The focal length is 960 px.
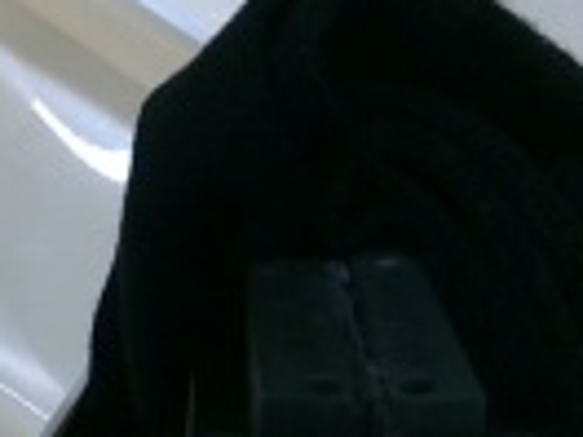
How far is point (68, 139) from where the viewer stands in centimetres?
16.0

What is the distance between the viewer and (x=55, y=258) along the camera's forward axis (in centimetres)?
15.8

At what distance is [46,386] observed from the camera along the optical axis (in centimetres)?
15.5

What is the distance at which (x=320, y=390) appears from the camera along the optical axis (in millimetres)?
74

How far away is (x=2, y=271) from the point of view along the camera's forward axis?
157 mm

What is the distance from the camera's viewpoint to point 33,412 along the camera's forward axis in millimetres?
154

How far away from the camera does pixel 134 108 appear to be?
161 mm

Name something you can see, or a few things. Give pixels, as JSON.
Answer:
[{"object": "black cloth", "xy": [412, 147]}]
